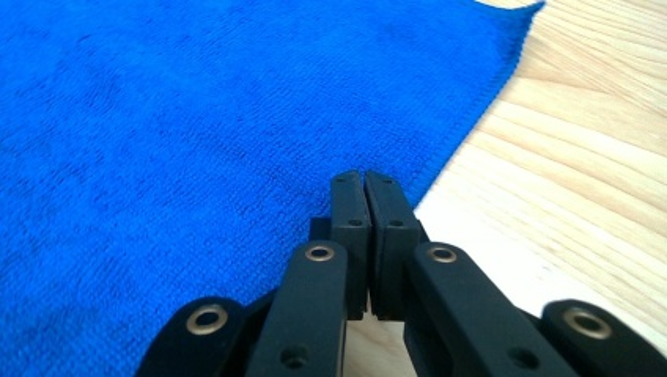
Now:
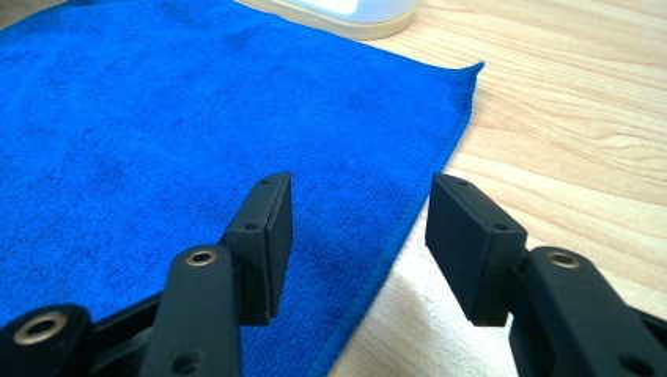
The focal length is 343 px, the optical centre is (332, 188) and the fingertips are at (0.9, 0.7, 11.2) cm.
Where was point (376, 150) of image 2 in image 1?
[403, 92]
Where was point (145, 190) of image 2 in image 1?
[142, 110]
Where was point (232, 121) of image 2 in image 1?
[244, 43]
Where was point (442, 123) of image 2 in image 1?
[483, 71]
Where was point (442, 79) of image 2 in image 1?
[490, 19]
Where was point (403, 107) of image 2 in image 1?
[440, 48]
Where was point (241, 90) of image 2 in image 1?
[258, 9]
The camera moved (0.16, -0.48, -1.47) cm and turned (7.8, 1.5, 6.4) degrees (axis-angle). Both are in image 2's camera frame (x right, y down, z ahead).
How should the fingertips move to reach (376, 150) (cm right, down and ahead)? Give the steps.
Same point in image 1: (403, 92)
Lens distortion: small
Without the rotation = (403, 92) rotated by (-7.8, -1.5, -6.4) degrees = (384, 135)
Parallax in y = 135 − 150 = -15 px
Pixels from centre = 135 − 188 = -53 px
Depth = (focal length × move down − pixels from centre × move ahead) / parallax = (343 × (-0.48) − (-53) × (-1.47)) / (-15) = (-164.64 − 77.91) / (-15) = -242.55 / (-15) = 16.2 cm
Right of the camera = (x − centre x) × depth / focal length = (376 − 332) × 16.2 / 343 = 2.1 cm
Down from the camera = (y − centre y) × depth / focal length = (150 − 188) × 16.2 / 343 = -1.8 cm
Offset = (right, down, depth) − fingertips = (2.1, -1.8, 16.2) − (0.9, 0.7, 11.2) = (1.2, -2.5, 5.0) cm
Between the fingers? no
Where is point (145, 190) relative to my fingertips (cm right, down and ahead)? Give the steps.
Same point in image 1: (142, 110)
Lens distortion: small
Without the rotation = (142, 110) rotated by (-7.8, -1.5, -6.4) degrees = (129, 179)
Parallax in x = 129 − 145 = -16 px
Pixels from centre = 129 − 332 = -203 px
Depth = (focal length × move right − pixels from centre × move ahead) / parallax = (343 × 0.16 − (-203) × (-1.47)) / (-16) = (54.88 − 298.41) / (-16) = -243.53 / (-16) = 15.2 cm
Right of the camera = (x − centre x) × depth / focal length = (145 − 332) × 15.2 / 343 = -8.3 cm
Down from the camera = (y − centre y) × depth / focal length = (190 − 188) × 15.2 / 343 = 0.1 cm
Offset = (right, down, depth) − fingertips = (-8.3, 0.1, 15.2) − (0.9, 0.7, 11.2) = (-9.2, -0.6, 4.0) cm
Between the fingers? no
